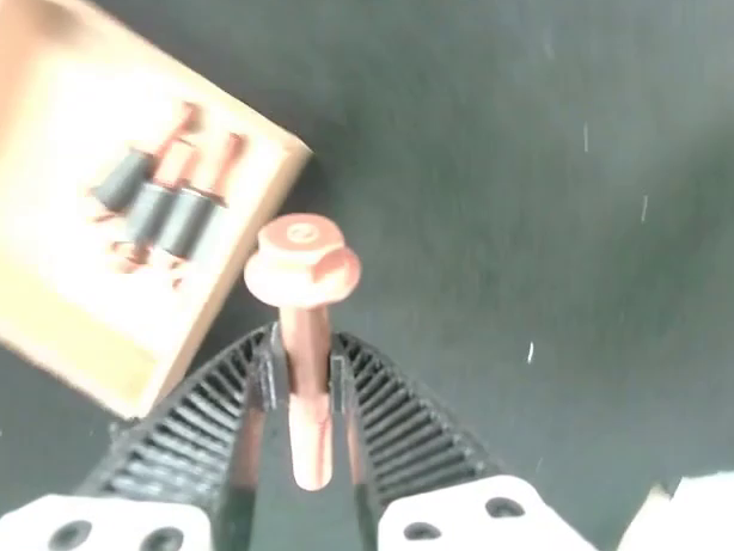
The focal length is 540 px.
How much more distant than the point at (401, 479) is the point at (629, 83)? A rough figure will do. 15 cm
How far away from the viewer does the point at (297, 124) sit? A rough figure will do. 26 cm
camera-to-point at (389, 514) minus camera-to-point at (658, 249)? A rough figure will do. -17 cm
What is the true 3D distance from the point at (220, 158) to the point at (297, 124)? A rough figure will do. 4 cm
